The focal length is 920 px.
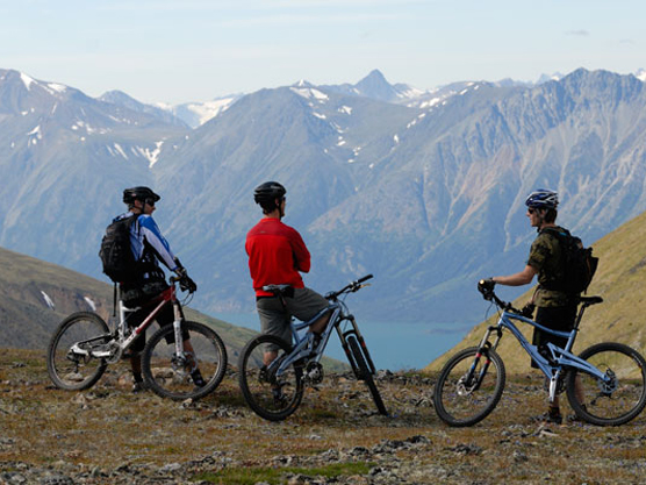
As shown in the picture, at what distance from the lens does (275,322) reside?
50.6 ft

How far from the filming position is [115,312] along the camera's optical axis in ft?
56.1

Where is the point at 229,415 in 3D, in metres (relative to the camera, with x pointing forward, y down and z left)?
(16.16, 3.04, 1.64)

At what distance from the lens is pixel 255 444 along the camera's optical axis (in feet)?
45.0

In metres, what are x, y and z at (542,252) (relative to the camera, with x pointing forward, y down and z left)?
(14.44, 0.16, -3.44)

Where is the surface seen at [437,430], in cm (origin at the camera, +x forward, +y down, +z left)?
(1466, 300, -182)

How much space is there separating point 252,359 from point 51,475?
9.77 meters

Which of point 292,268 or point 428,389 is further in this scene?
point 428,389

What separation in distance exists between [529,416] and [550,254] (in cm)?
367

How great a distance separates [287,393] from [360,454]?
333 cm

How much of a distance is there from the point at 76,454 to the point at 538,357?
7.29 meters

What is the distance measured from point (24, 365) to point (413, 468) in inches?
599

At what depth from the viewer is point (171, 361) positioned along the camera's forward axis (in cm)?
1659

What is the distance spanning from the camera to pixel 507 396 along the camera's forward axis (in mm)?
20475

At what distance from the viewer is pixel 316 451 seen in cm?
1292

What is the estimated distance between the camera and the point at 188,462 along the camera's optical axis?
12167mm

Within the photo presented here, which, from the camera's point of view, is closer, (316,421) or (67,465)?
(67,465)

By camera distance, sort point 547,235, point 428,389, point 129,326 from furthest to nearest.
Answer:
point 428,389
point 129,326
point 547,235

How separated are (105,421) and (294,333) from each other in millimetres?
3546

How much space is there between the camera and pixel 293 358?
50.3ft

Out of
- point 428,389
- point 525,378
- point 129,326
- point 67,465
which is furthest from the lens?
point 525,378

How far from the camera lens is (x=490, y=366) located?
15.1m

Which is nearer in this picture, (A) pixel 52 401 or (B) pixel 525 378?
(A) pixel 52 401
